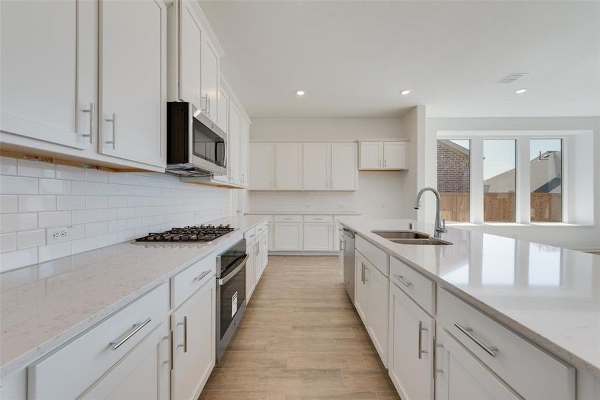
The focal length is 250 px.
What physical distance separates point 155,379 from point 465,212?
6.39m

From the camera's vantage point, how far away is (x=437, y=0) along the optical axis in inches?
88.6

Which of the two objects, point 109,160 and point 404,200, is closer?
point 109,160

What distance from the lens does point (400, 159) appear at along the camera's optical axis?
16.7ft

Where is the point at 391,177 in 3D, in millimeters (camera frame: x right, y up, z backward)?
(2009, 490, -5508)

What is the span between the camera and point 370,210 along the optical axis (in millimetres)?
5496

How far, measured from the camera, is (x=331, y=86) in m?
3.94

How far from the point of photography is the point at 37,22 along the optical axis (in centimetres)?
79

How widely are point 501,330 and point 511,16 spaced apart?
315cm

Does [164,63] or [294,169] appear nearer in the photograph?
[164,63]

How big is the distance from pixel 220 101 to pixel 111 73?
1.52m

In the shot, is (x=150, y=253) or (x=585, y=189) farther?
(x=585, y=189)

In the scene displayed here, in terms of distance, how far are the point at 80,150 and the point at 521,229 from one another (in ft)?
23.7

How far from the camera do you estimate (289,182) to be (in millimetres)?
5176

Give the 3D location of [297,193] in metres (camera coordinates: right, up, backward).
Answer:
(-0.07, 0.15, -5.46)

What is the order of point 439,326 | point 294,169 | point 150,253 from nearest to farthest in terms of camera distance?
point 439,326, point 150,253, point 294,169

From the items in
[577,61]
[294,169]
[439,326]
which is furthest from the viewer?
[294,169]

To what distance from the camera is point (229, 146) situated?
2.95 m

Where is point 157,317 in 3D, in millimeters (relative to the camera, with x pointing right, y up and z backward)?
(-538, -443, -945)

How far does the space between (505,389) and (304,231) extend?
4380 millimetres

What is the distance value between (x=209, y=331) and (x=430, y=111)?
545 centimetres

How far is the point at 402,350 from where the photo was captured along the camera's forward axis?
4.35ft

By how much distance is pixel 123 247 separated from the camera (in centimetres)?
144
